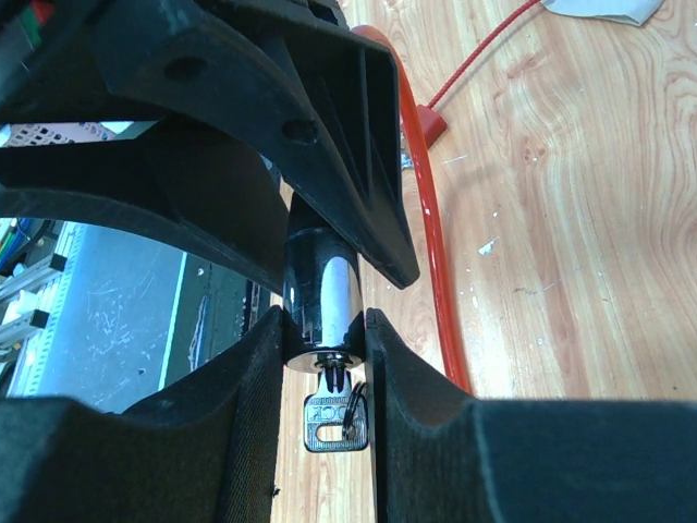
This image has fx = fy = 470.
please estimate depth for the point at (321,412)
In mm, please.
129 millimetres
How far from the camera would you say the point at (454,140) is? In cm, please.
41.2 centimetres
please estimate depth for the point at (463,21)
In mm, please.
466 millimetres
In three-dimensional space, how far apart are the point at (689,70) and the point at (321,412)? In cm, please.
34.2 centimetres
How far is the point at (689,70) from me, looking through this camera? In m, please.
0.310 metres
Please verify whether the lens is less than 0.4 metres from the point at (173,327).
no
